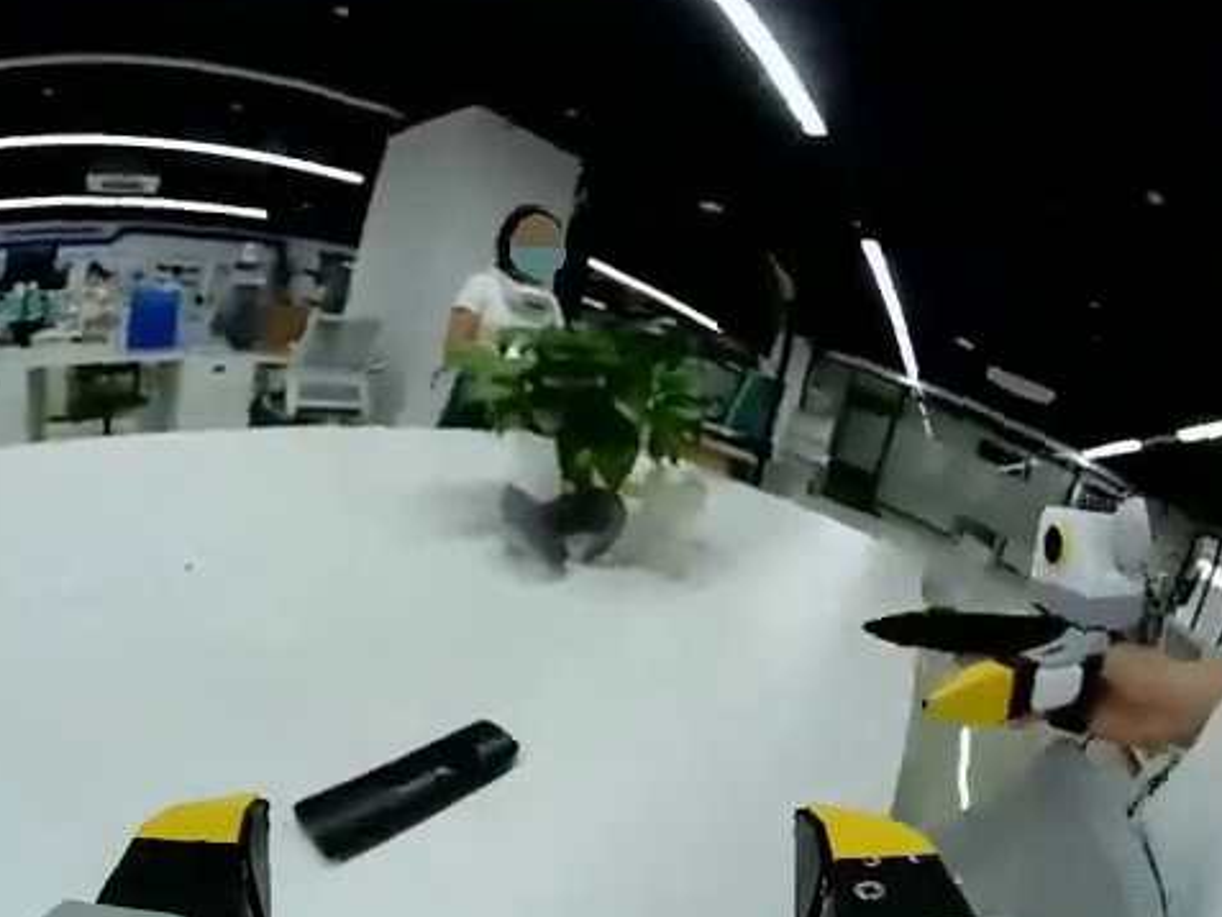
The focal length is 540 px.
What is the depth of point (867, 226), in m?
2.711
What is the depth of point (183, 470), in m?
0.683
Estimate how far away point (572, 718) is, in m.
0.399
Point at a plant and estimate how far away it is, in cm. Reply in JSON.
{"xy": [611, 390], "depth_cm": 66.4}
